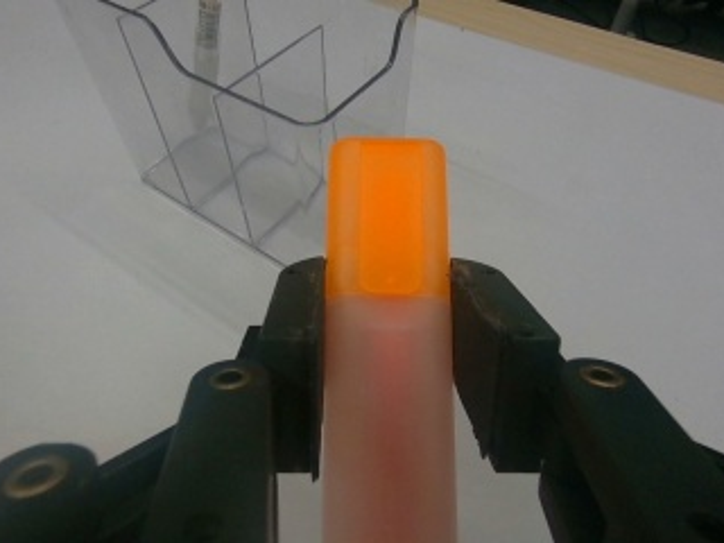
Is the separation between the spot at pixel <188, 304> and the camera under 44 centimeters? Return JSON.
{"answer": true}

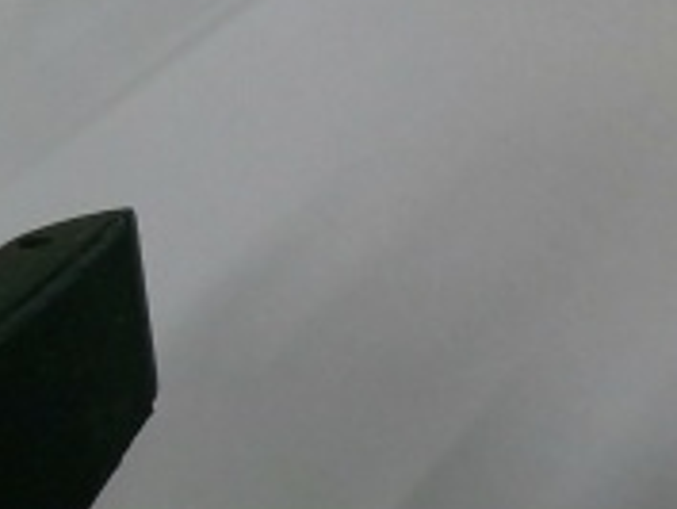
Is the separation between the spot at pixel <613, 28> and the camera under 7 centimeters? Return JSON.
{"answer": false}

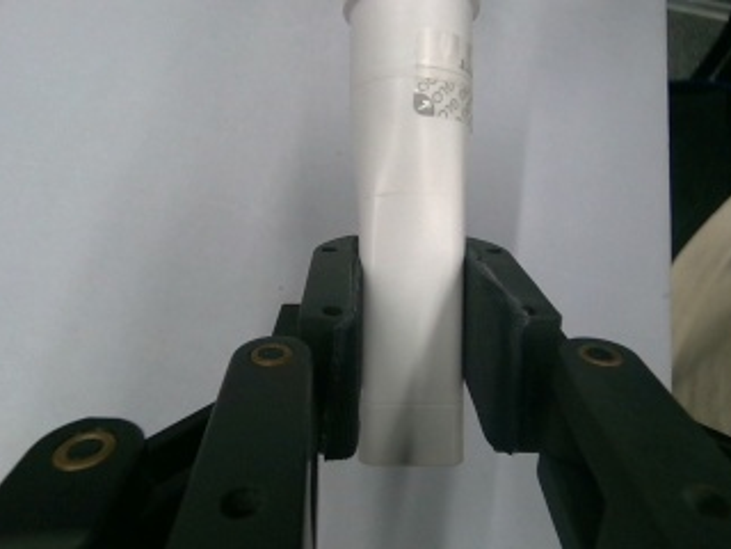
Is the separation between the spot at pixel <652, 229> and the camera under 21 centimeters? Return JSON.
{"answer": true}

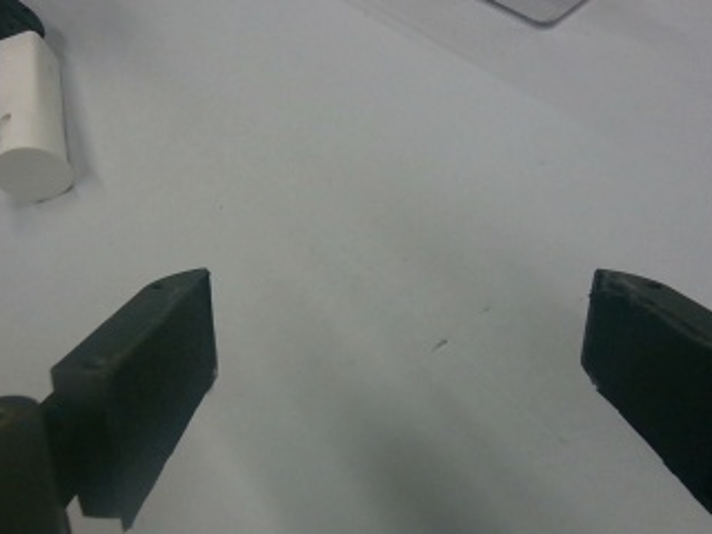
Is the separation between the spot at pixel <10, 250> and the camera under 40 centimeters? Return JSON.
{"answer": true}

